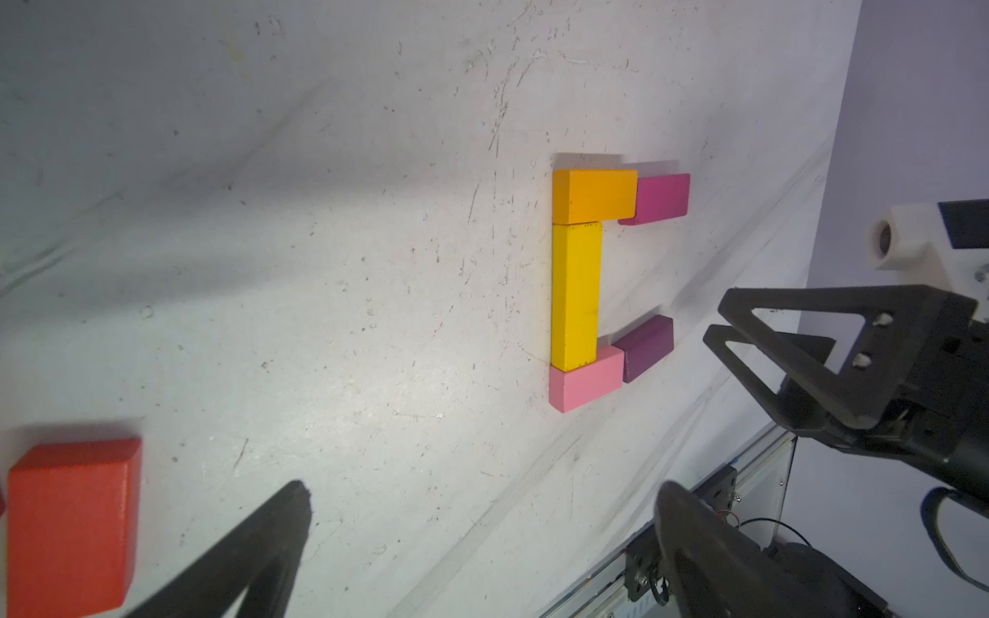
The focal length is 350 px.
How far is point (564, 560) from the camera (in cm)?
30.4
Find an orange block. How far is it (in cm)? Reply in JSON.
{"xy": [77, 529], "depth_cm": 12.2}
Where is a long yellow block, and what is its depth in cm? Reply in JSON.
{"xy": [575, 239], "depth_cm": 21.2}
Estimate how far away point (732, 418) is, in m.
0.427
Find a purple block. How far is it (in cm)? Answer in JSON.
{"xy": [647, 344], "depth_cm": 27.6}
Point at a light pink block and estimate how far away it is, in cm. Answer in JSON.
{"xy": [592, 380], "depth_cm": 24.8}
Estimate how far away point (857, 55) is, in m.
0.402
